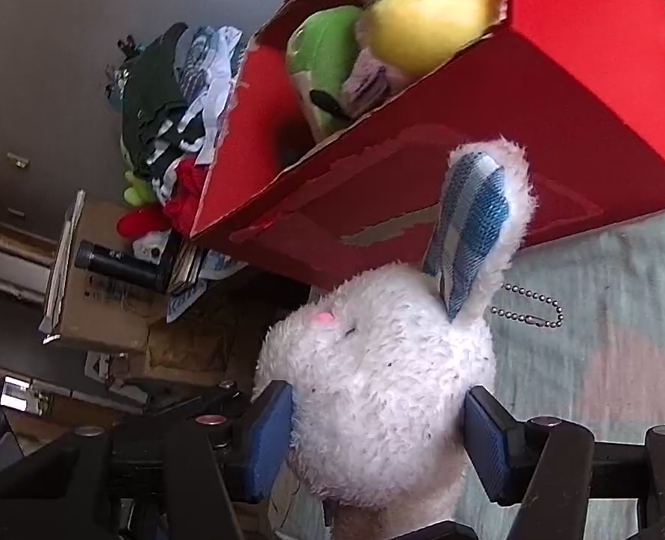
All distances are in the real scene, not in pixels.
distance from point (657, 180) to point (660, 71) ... 5.1 centimetres
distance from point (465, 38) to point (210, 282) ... 70.2 centimetres
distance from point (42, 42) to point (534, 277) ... 122.1 centimetres
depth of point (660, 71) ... 19.6 centimetres
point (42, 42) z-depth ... 106.6 centimetres
